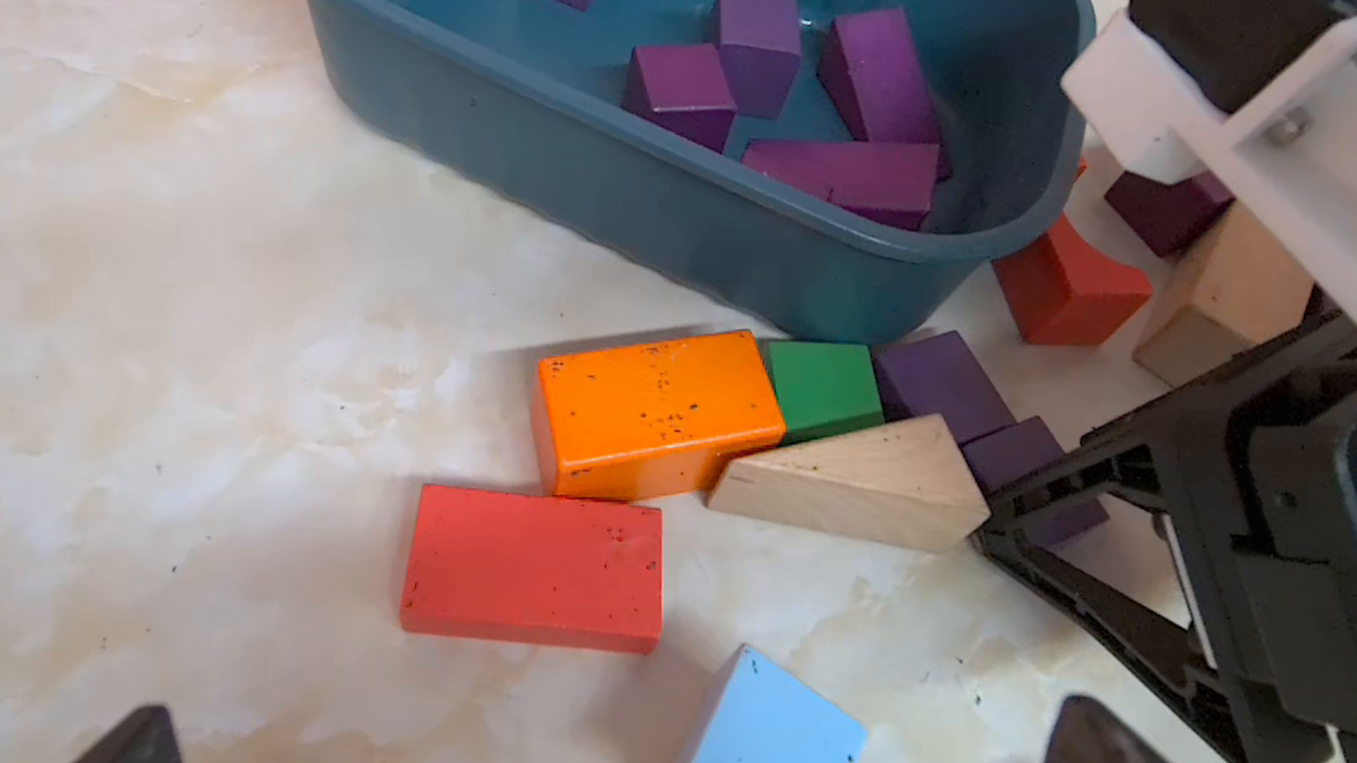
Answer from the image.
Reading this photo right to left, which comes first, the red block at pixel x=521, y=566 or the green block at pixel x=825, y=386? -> the green block
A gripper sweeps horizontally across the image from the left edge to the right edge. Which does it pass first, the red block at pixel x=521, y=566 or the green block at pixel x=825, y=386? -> the red block
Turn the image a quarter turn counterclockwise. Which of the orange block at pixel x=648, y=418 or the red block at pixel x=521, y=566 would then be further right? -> the red block
